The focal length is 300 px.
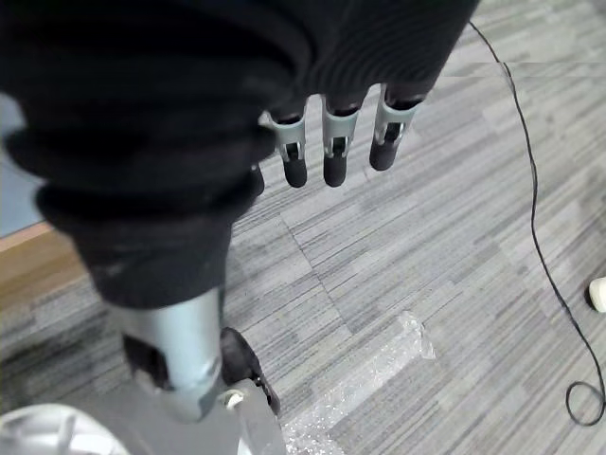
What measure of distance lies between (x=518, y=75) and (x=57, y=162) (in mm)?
1261

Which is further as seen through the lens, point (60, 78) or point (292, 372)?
point (292, 372)

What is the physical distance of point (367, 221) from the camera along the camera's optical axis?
68.2 cm

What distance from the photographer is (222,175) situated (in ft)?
0.295

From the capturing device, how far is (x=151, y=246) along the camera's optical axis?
9.3 cm

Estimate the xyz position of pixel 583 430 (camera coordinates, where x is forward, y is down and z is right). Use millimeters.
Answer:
(701, 460, 719)

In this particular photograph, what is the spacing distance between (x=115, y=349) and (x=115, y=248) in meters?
0.506

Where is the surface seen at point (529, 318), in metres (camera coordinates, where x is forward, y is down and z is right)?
(0.734, 0.187, 0.596)

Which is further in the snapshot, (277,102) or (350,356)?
(350,356)

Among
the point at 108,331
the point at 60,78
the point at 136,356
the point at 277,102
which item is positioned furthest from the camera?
the point at 108,331

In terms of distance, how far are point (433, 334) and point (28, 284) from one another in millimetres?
770

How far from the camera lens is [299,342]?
1.912 feet

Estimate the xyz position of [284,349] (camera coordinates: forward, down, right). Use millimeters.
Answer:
(573, 207, -9)

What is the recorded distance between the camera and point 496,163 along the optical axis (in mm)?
823

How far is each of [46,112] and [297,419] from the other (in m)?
0.602

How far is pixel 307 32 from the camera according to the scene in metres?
0.067

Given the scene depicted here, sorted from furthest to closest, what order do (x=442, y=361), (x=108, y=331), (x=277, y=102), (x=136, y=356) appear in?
(x=442, y=361)
(x=108, y=331)
(x=136, y=356)
(x=277, y=102)

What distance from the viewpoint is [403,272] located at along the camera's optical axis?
67.5cm

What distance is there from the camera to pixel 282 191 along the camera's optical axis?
64.4cm

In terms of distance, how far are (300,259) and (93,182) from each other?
21.62 inches

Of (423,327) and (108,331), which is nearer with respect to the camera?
(108,331)

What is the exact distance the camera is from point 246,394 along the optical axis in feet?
0.794

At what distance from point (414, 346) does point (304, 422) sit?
0.916 feet
